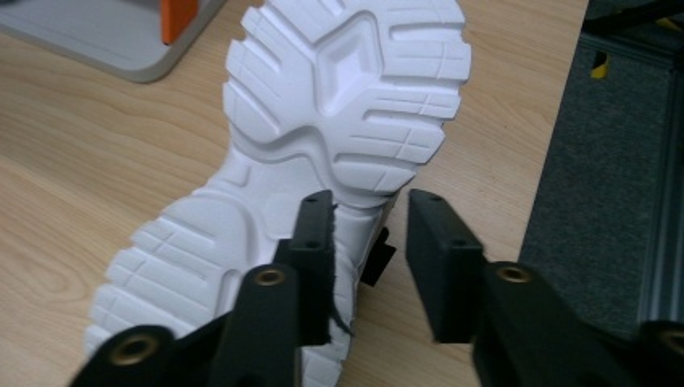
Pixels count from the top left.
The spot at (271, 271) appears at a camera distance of 0.073 metres.
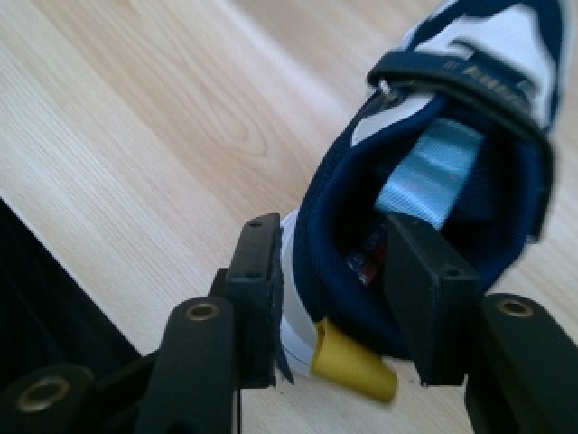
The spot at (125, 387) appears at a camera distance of 0.064 metres.
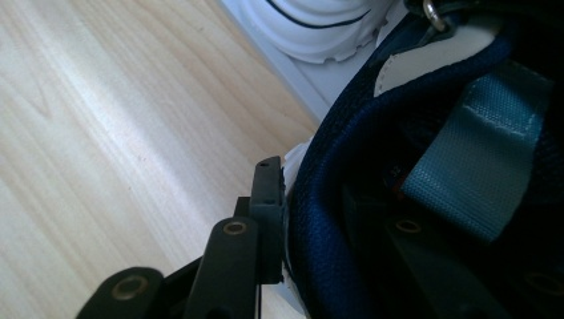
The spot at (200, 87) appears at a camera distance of 0.171 metres.
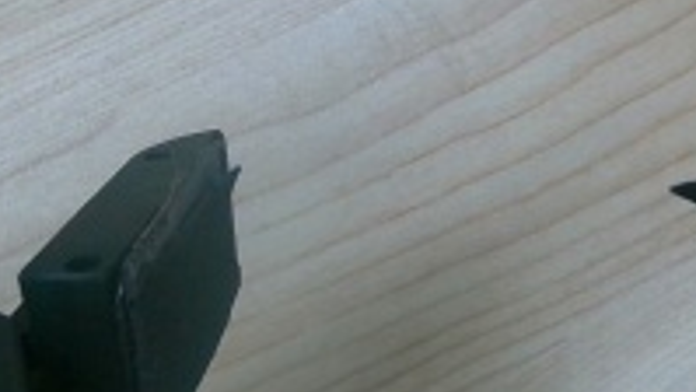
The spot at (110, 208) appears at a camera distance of 0.091 metres.
